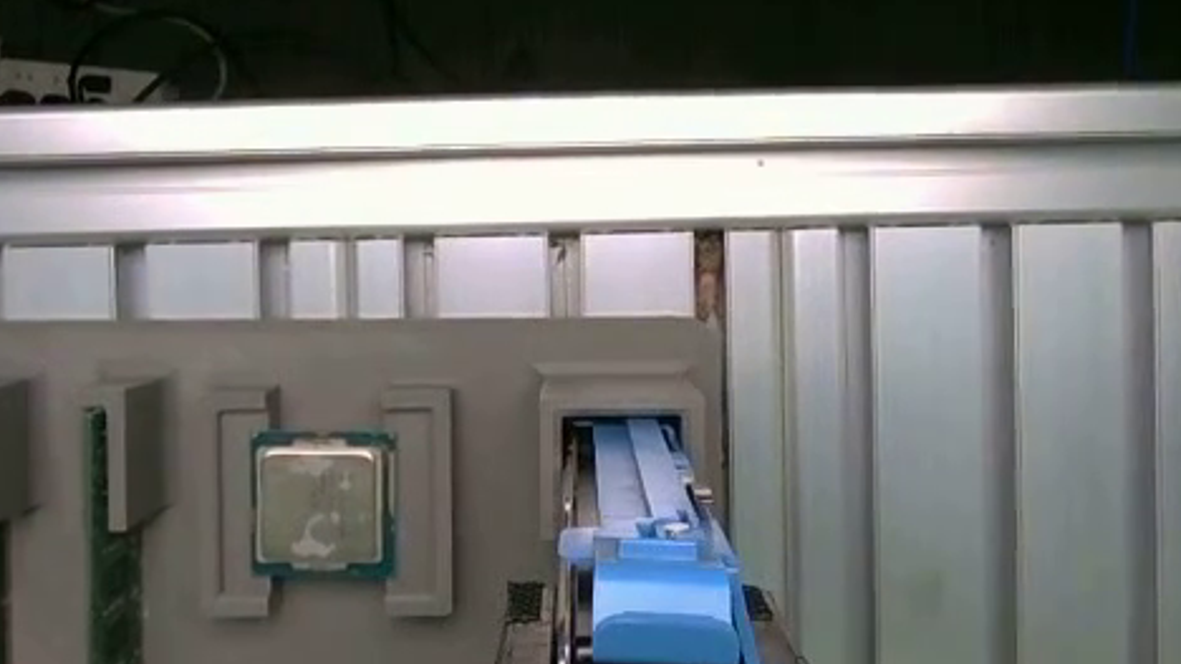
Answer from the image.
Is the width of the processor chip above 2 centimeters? yes
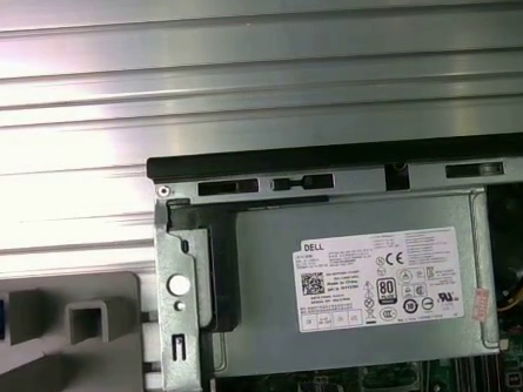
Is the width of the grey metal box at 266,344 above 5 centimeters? yes
